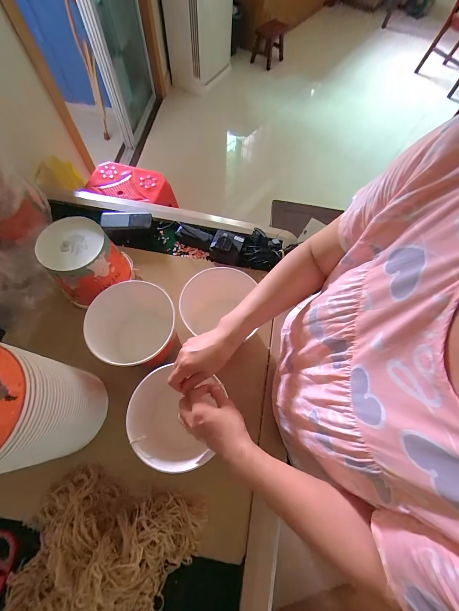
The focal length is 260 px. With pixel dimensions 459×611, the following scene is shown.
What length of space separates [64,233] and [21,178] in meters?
0.17

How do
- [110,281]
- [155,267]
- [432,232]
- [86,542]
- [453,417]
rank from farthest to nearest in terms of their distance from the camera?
[155,267] > [110,281] > [86,542] > [432,232] > [453,417]

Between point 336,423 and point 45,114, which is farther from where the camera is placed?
point 45,114

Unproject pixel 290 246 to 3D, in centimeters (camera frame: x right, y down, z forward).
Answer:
(16.3, -15.8, 70.2)

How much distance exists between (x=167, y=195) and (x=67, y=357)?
0.71 m

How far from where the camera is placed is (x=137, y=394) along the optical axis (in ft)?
1.44

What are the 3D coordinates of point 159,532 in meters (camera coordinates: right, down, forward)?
(-0.118, 0.381, 0.441)

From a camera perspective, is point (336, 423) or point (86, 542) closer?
point (336, 423)

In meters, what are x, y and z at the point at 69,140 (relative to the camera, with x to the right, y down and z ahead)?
(-0.754, -0.779, 1.238)

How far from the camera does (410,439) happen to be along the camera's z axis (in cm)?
21.5

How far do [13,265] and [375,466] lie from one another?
2.433 ft

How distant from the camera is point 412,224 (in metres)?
0.25

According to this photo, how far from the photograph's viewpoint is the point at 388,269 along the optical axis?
0.26m

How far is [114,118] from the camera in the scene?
203.8 centimetres

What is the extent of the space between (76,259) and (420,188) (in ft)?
1.81

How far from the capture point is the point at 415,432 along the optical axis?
212 mm

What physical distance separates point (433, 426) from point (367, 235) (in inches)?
7.67

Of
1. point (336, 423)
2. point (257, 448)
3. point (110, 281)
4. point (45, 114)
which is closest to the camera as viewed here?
point (336, 423)

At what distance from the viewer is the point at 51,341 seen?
2.119 ft

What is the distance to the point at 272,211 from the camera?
1182 millimetres

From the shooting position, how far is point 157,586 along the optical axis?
1.419ft

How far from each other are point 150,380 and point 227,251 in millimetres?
366

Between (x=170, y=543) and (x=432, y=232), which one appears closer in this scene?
(x=432, y=232)
